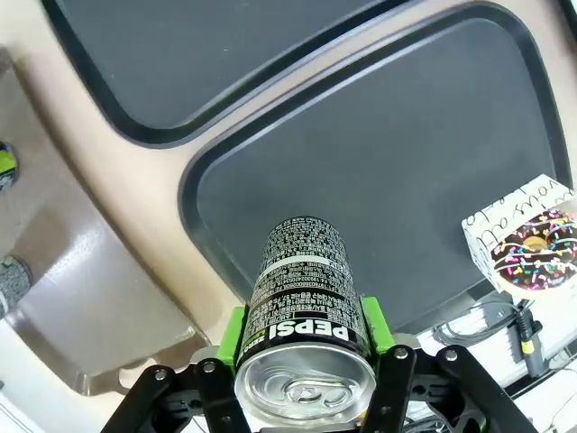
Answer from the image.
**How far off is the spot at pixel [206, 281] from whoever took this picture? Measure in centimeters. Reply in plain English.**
Relative to the camera, the spot at pixel [206, 281] sits at a depth of 29.9 centimeters.

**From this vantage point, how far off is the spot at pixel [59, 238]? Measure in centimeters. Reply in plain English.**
The distance between the lens and the spot at pixel [59, 238] is 28.1 centimeters.

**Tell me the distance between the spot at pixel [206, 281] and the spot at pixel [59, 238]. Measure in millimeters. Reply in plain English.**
The vector from the spot at pixel [206, 281] to the spot at pixel [59, 238] has a length of 166 millimeters.

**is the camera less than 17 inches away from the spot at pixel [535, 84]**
Yes.

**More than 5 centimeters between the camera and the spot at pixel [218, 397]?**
Yes.

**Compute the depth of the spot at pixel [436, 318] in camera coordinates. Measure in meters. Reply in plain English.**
The spot at pixel [436, 318] lies at roughly 0.312 meters from the camera.

